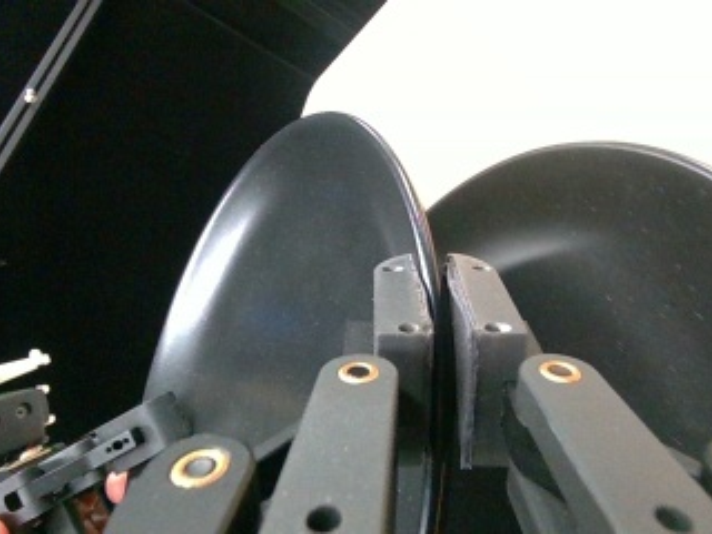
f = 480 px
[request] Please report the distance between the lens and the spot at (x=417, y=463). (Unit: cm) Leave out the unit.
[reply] 8.5
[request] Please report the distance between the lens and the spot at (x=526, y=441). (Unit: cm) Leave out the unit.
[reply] 7.4
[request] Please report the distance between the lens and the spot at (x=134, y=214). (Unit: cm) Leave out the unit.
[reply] 115.0
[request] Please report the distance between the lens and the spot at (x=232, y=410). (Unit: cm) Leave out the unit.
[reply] 23.2
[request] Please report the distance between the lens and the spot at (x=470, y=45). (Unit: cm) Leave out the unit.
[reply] 32.6
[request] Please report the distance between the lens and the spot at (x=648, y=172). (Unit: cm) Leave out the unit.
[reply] 13.1
